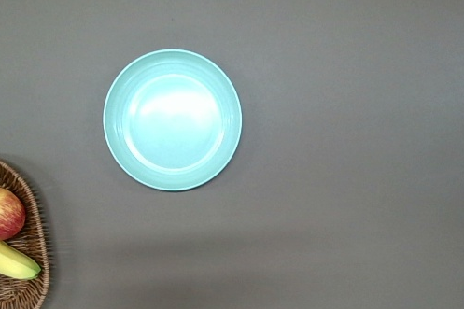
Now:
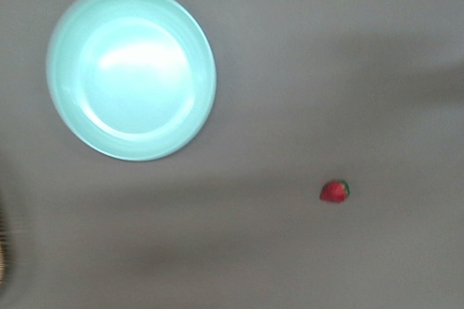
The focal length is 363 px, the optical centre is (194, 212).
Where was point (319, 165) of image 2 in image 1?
[334, 199]
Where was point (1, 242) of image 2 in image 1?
[48, 260]
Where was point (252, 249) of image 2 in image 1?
[273, 275]
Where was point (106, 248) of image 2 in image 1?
[141, 270]
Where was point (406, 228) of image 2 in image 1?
[418, 259]
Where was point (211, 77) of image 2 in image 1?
[238, 122]
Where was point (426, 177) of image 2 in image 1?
[434, 212]
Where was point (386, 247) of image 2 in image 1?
[400, 277]
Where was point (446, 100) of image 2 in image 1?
[448, 143]
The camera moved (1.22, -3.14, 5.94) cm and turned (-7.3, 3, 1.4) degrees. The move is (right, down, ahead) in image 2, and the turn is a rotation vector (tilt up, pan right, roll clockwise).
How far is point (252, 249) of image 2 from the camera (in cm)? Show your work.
Same point in image 1: (273, 275)
Lens distortion: small
With the camera's turn undone = (273, 275) rotated by (7.3, -3, -1.4) degrees = (253, 226)
Shift in y = 226 − 249 = -23 px
Pixels from centre = 226 − 212 = 14 px
Depth = (focal length × move down − pixels from centre × move ahead) / shift = (363 × (-3.14) − 14 × 5.94) / (-23) = (-1139.82 − 83.16) / (-23) = -1222.98 / (-23) = 53.2 cm
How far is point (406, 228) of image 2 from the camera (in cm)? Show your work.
Same point in image 1: (418, 259)
Lens distortion: small
With the camera's turn undone = (418, 259) rotated by (7.3, -3, -1.4) degrees = (392, 207)
Shift in y = 207 − 228 = -21 px
Pixels from centre = 207 − 212 = -5 px
Depth = (focal length × move down − pixels from centre × move ahead) / shift = (363 × (-3.14) − (-5) × 5.94) / (-21) = (-1139.82 − (-29.7)) / (-21) = -1110.12 / (-21) = 52.9 cm
